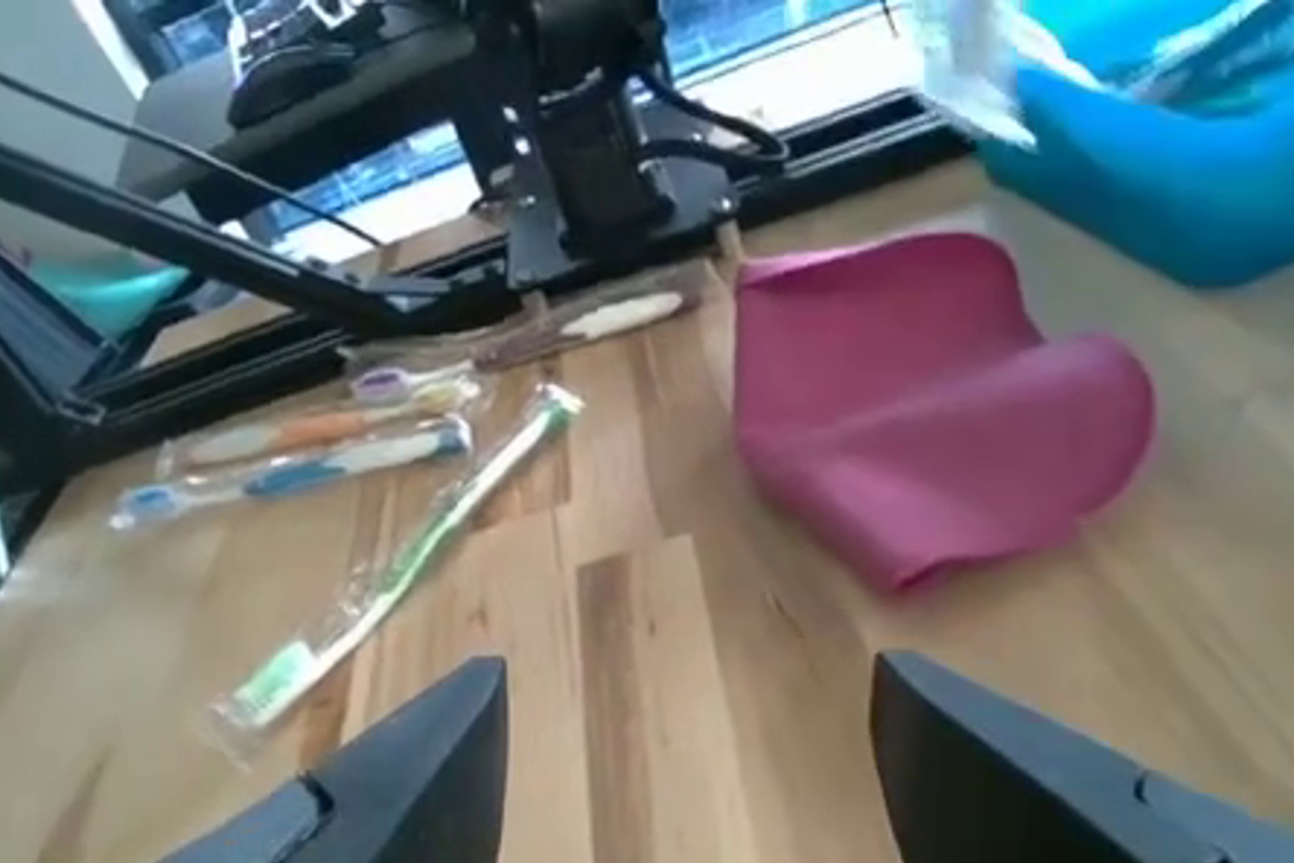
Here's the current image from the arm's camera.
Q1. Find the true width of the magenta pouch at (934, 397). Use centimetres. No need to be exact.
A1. Roughly 13 cm

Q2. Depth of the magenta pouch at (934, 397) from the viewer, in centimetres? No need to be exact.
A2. Roughly 31 cm

